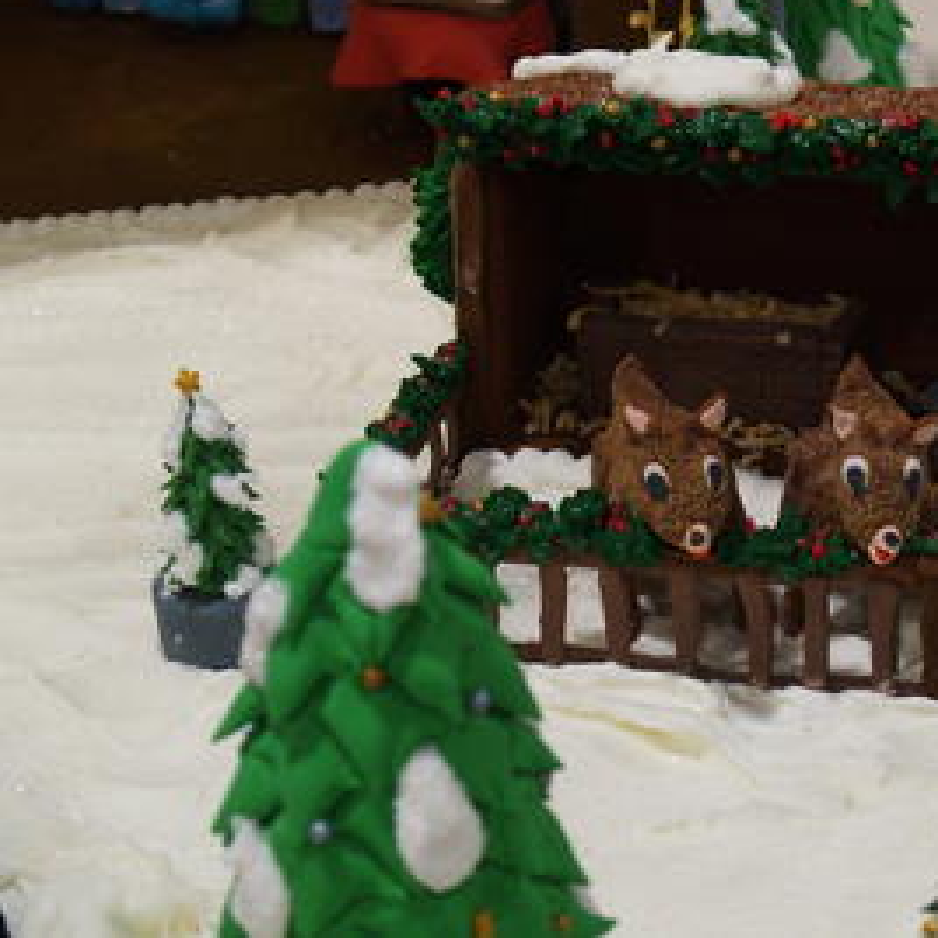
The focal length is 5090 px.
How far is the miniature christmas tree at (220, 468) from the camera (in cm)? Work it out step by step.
Endpoints: (198, 371), (198, 596)
True span ≈ 5.4 cm
Span in pixels = 596 - 371 = 225 px
Depth = focal length * true span / span in pixels = 5090 * 5.4 / 225 = 122.2 cm
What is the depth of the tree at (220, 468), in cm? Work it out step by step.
Endpoints: (198, 371), (198, 596)
True span ≈ 5.4 cm
Span in pixels = 596 - 371 = 225 px
Depth = focal length * true span / span in pixels = 5090 * 5.4 / 225 = 122.2 cm
